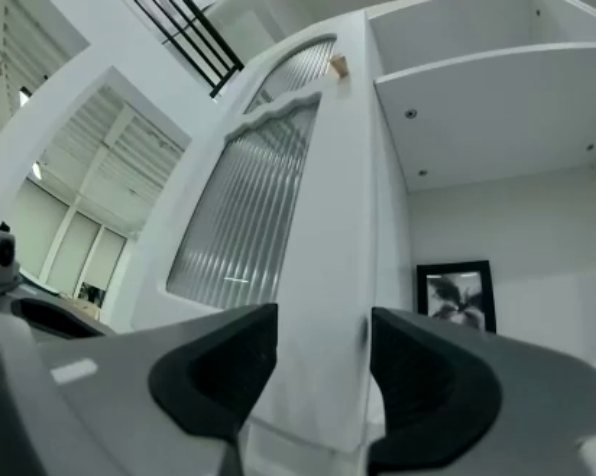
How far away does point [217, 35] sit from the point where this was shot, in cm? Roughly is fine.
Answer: 164 cm.
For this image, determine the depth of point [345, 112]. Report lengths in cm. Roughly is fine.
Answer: It's about 18 cm away.
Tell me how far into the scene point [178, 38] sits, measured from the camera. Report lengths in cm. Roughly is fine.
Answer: I'd estimate 143 cm.
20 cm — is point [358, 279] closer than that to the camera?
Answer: Yes.
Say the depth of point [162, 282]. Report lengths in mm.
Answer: Estimated at 245 mm.
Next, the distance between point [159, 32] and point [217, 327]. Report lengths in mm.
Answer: It's about 2583 mm.
